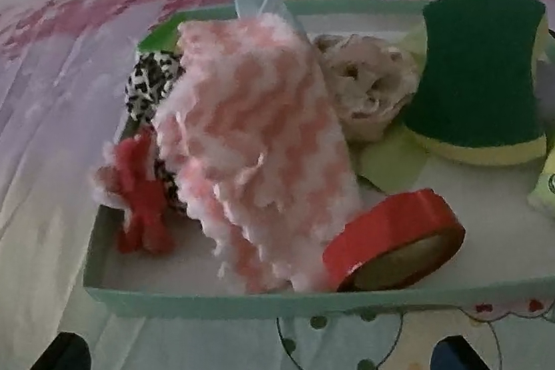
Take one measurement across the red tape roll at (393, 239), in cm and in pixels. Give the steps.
Actual size ≈ 5.5 cm
Edges: (326, 287), (451, 209)
Size in the image = √((451 - 326)² + (287 - 209)²) = 147 px
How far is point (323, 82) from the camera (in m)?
0.177
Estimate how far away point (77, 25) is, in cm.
36.9
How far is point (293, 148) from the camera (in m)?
0.174
